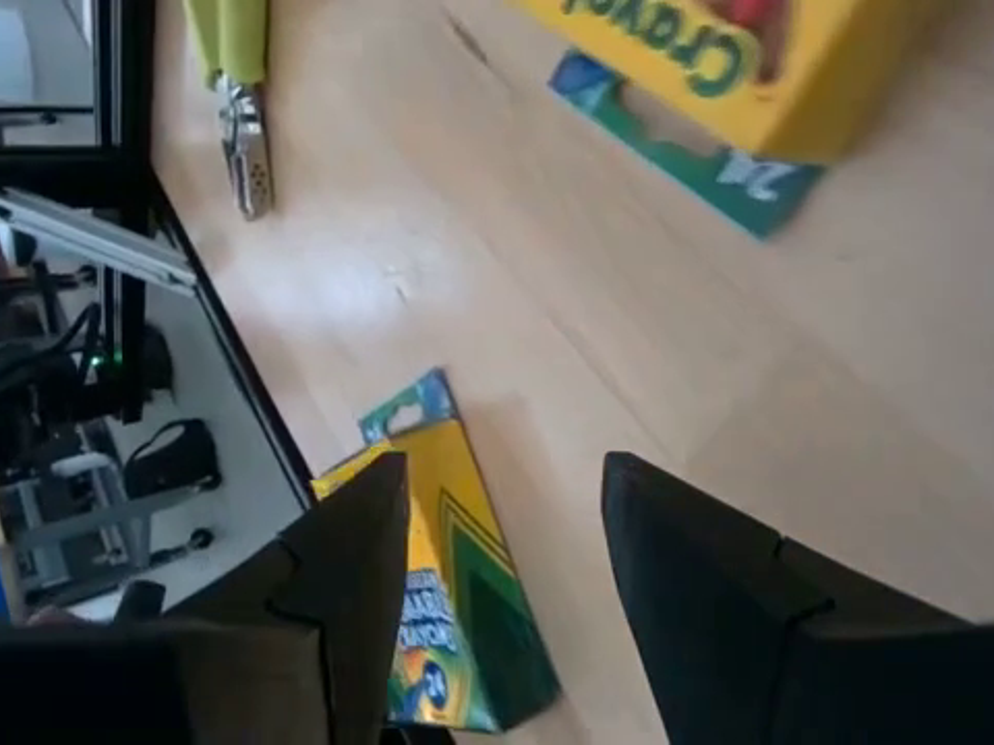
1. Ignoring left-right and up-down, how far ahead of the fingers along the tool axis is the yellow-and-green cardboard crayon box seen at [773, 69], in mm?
~16 mm.
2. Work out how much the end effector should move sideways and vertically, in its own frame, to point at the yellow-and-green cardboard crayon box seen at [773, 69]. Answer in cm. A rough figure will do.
4 cm right; 6 cm up.
